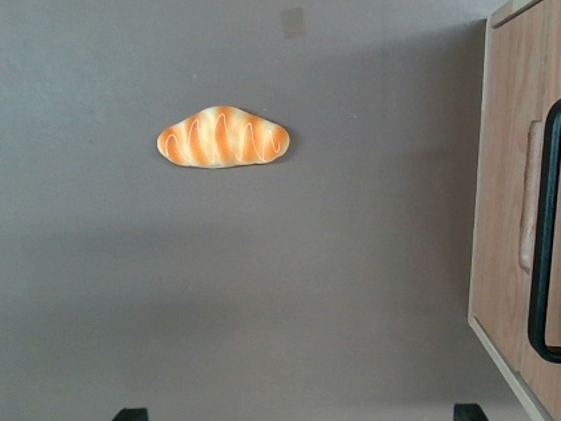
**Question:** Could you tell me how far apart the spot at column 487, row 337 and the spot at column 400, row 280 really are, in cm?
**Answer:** 11.5 cm.

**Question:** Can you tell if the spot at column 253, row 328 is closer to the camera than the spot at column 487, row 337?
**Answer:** No.

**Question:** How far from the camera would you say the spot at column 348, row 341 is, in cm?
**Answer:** 59.6 cm.

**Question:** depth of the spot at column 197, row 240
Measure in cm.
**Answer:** 59.8 cm.

